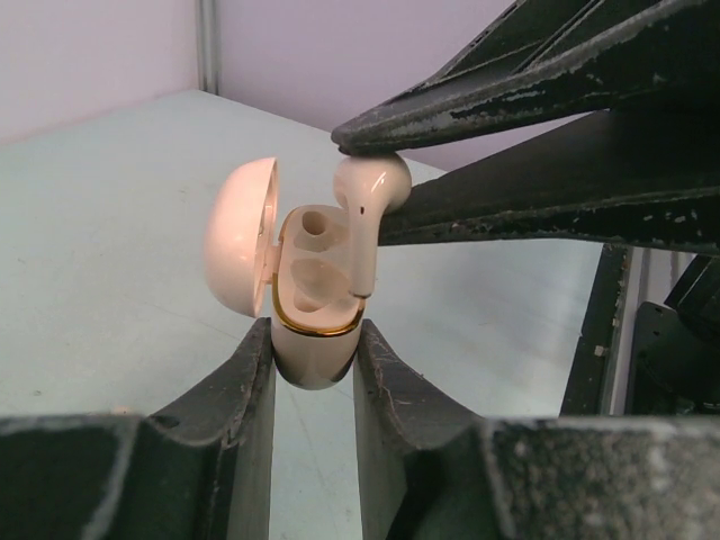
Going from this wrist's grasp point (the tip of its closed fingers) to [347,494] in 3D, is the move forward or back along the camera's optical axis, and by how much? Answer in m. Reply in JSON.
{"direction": "forward", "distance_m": 0.152}

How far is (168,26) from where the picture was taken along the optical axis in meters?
0.757

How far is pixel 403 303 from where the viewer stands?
45.7cm

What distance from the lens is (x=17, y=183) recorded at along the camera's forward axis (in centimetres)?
52.3

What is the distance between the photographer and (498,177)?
0.101 meters

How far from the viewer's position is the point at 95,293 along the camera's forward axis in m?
0.407

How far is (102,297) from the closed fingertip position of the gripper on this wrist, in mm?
330

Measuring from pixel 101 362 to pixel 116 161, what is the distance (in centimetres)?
34.2

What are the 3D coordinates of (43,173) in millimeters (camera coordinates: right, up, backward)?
(-376, 114, -548)

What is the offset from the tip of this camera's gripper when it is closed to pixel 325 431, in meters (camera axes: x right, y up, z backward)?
(-0.012, -0.094, -0.186)

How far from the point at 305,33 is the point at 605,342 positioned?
61.2 cm

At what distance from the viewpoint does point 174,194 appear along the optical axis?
0.553m

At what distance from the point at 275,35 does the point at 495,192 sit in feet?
2.598

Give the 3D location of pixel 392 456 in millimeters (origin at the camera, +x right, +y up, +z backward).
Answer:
(4, -25, -66)

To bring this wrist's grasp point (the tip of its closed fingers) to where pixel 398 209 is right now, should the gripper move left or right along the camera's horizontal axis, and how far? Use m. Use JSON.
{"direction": "right", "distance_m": 0.020}

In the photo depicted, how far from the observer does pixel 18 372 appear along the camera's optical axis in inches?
13.02

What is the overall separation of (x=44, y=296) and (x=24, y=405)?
11.6 cm

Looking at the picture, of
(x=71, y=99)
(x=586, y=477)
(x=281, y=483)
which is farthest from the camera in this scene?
(x=71, y=99)

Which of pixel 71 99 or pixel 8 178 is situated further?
pixel 71 99

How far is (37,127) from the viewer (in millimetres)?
629

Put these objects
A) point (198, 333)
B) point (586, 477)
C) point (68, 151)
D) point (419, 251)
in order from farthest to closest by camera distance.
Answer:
1. point (68, 151)
2. point (419, 251)
3. point (198, 333)
4. point (586, 477)

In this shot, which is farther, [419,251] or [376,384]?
[419,251]

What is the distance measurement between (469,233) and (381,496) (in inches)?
2.05

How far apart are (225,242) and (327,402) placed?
10.76 inches

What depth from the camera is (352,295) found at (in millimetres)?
116

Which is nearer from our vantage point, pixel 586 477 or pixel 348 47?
pixel 586 477

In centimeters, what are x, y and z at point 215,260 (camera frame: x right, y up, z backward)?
(-3.1, 0.2, -10.1)
